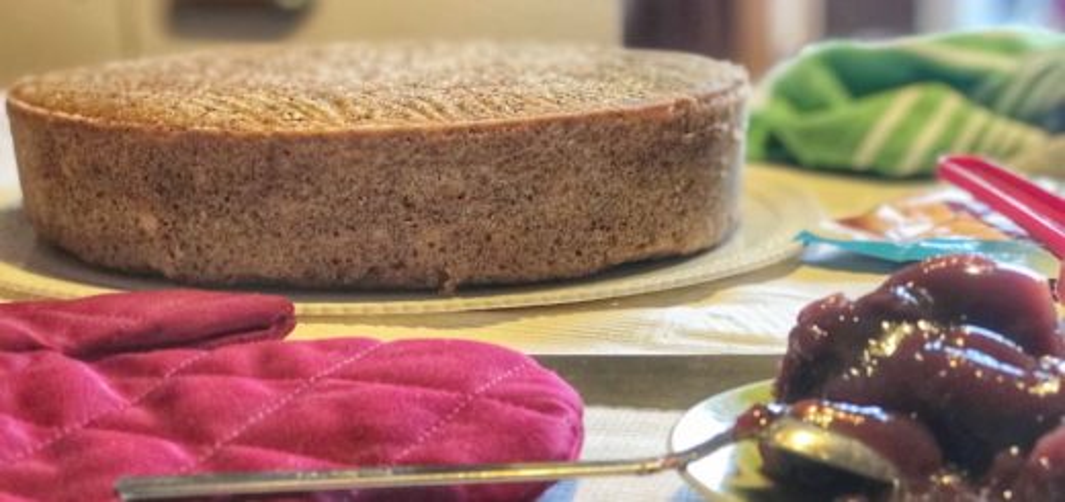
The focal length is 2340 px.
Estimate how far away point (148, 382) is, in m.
0.658
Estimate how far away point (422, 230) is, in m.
0.785
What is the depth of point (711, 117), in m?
0.838
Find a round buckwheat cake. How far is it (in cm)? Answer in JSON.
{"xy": [384, 160], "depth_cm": 77.6}
